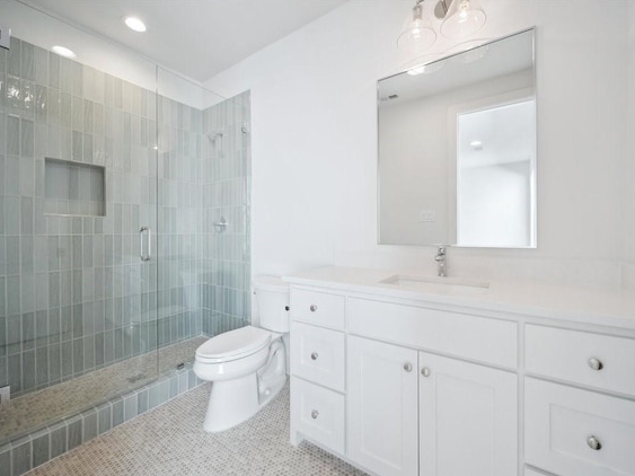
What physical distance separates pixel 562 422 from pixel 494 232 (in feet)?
2.59

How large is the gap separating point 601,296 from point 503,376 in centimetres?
49

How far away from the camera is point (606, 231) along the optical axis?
1094 millimetres

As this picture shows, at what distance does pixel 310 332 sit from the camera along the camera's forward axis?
1.37m

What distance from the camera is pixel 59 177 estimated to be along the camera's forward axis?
2040 mm

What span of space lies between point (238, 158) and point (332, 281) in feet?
5.61

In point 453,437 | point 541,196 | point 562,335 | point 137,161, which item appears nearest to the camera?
point 562,335

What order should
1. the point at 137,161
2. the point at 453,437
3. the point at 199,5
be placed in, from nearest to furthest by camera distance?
the point at 453,437 → the point at 199,5 → the point at 137,161

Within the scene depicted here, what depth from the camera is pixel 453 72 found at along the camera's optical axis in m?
1.43

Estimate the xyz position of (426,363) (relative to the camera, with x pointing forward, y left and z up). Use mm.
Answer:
(1038, -416, -474)

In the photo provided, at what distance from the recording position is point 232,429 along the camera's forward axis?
1.62m

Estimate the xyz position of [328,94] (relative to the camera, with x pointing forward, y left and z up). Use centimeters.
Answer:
(190, -8, 98)

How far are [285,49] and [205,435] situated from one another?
265cm

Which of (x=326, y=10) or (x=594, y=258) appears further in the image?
(x=326, y=10)

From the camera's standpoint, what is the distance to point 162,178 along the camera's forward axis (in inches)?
99.3

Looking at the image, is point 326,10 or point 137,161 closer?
point 326,10

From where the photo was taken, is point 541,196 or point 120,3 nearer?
point 541,196

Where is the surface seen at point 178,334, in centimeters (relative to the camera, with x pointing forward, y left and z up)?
(260, 125, -88)

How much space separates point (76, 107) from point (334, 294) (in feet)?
7.55

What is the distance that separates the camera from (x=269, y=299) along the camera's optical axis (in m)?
1.98

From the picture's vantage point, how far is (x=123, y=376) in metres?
2.01

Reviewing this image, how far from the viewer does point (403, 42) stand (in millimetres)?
1515

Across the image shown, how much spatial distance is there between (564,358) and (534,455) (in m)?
0.33
